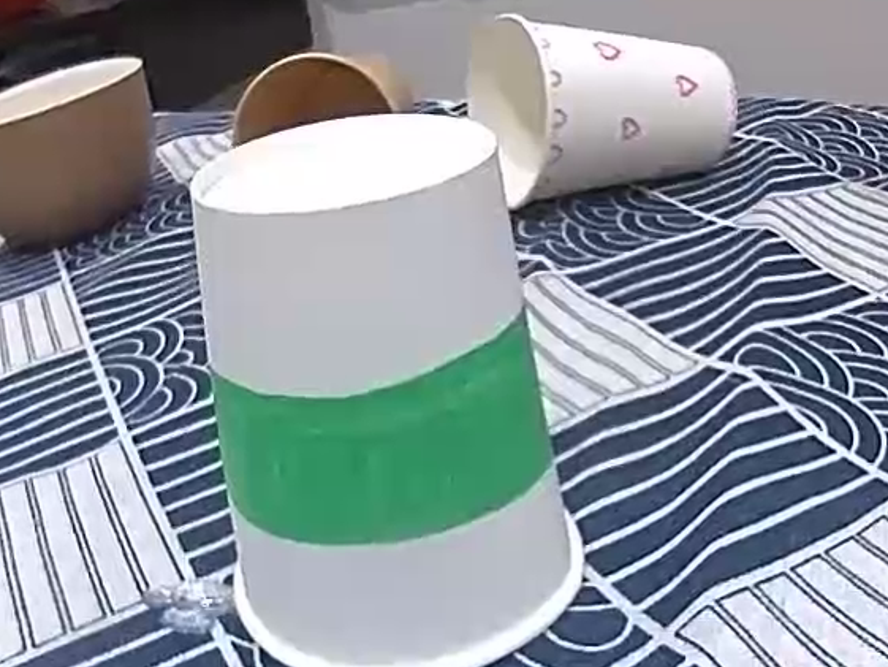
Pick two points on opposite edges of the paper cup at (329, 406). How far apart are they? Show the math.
True size ≈ 5.7 cm
Edge pixels: (217, 420), (537, 383)
Size in pixels = √((537 - 217)² + (420 - 383)²) = 322 px
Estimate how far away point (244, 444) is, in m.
0.162
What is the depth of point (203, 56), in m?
0.895
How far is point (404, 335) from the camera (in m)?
0.150
